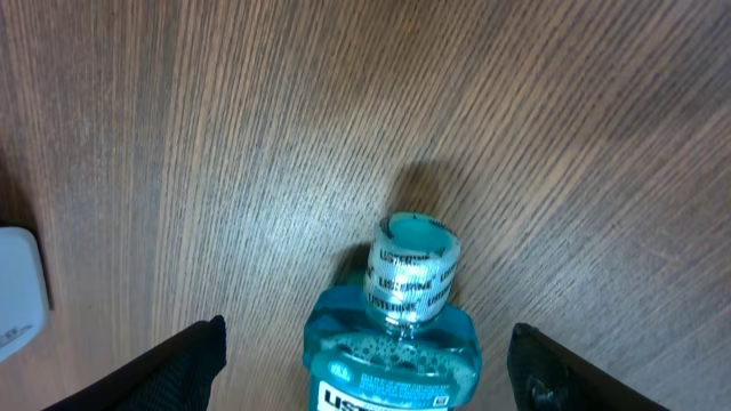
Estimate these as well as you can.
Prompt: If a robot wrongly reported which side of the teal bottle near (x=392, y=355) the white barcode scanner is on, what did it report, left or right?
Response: right

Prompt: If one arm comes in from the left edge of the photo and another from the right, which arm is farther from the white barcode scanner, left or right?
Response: right

